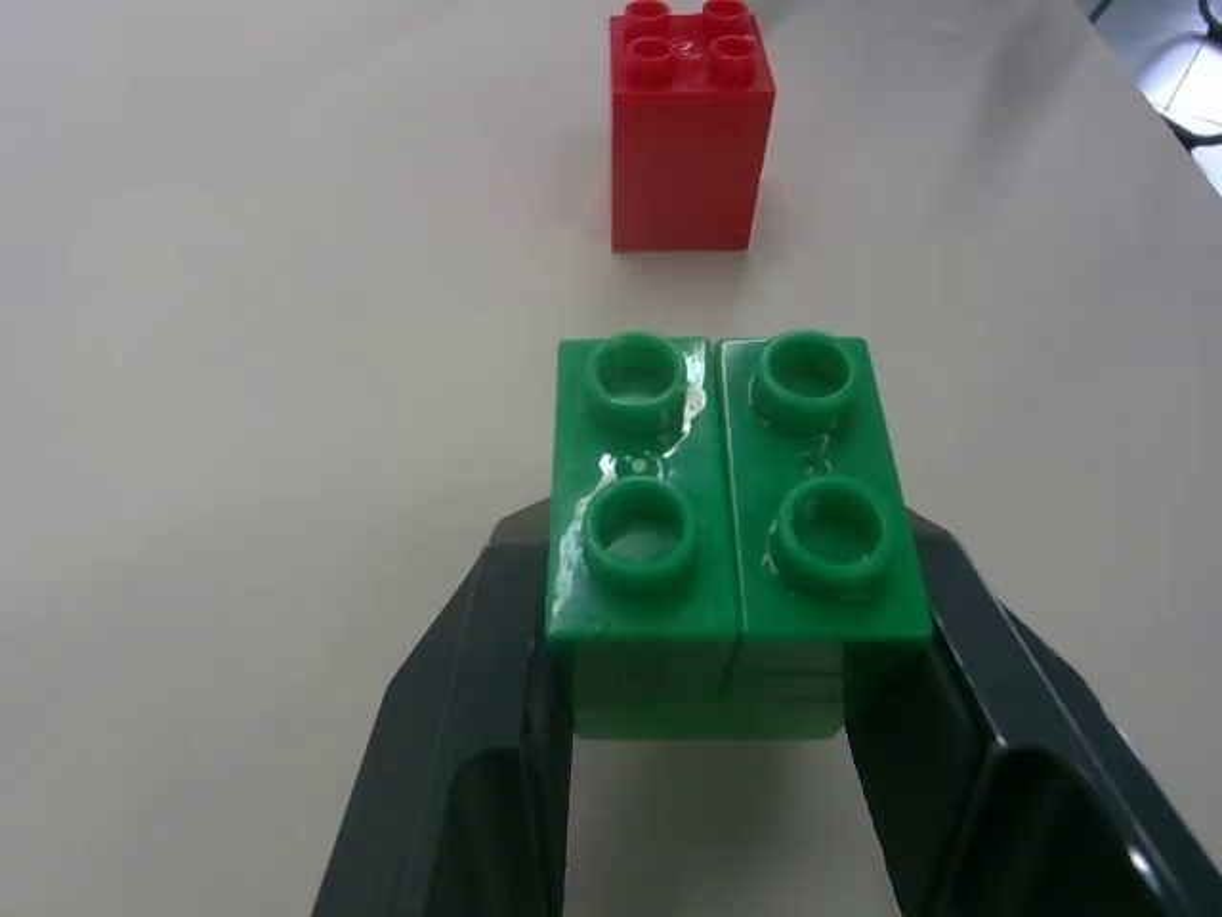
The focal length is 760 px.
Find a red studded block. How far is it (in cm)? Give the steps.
Pixel: (694, 90)
Edges: (611, 125), (768, 125)
Size in the image = 768 - 611 = 157 px
Physical size ~ 3.0 cm
Depth = focal length * physical size / size in the image = 760 * 3.0 / 157 = 14.5 cm
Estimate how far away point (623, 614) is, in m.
0.07
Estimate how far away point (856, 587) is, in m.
0.06
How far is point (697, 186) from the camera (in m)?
0.15
